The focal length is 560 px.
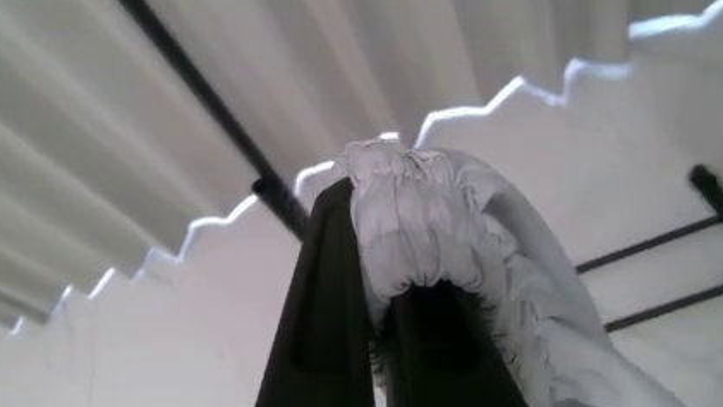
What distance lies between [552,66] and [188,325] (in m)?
1.224

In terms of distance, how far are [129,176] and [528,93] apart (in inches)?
44.46

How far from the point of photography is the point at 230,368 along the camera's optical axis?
1.461 meters

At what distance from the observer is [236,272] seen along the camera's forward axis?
63.46 inches

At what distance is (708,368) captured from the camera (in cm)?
111.3

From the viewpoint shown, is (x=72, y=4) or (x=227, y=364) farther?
(x=227, y=364)

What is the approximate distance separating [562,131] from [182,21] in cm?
97.6

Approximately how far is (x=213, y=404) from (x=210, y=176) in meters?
0.627

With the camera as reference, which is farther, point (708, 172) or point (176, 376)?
point (176, 376)

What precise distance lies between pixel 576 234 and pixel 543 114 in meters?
0.370

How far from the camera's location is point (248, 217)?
1.697 meters

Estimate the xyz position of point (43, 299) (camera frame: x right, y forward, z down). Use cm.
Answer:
(-105.8, 175.6, 32.1)

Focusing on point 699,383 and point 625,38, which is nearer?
point 699,383

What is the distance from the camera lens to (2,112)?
4.030 ft

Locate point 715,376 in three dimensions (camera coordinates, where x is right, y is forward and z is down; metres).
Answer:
(0.670, 1.102, 0.331)

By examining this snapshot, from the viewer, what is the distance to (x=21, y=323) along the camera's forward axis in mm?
1784

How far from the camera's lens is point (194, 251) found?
170.1cm

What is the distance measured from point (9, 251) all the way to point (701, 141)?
6.121 feet

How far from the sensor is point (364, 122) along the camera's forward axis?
1.552 meters

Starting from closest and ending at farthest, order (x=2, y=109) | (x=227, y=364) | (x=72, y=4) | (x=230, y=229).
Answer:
(x=72, y=4)
(x=2, y=109)
(x=227, y=364)
(x=230, y=229)

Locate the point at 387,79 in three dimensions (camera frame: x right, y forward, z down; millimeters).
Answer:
(63, 1429, -313)

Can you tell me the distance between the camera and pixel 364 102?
1493mm

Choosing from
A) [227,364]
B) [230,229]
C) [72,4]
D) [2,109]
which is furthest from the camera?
[230,229]
